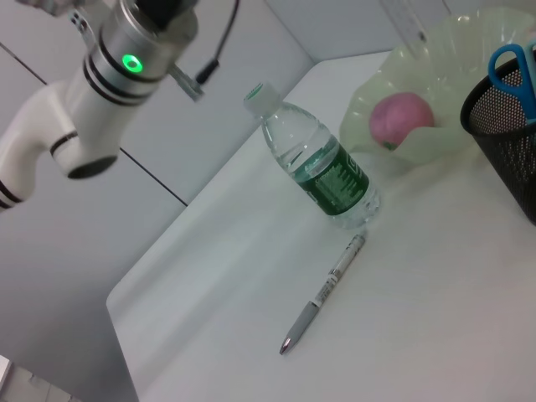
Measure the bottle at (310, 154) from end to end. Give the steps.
True size ≈ 18.0 cm
Endpoints: (250, 92), (371, 217)
Size in the image = √((371 - 250)² + (217 - 92)²) = 174 px
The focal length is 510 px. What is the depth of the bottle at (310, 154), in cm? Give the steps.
Distance = focal length · true size / size in the image = 510 · 18.0 / 174 = 52.8 cm
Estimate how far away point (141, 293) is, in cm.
80.9
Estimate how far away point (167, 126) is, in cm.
92.0
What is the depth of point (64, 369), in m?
0.919
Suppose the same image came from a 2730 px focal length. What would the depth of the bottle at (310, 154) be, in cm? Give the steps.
Distance = focal length · true size / size in the image = 2730 · 18.0 / 174 = 282.4 cm
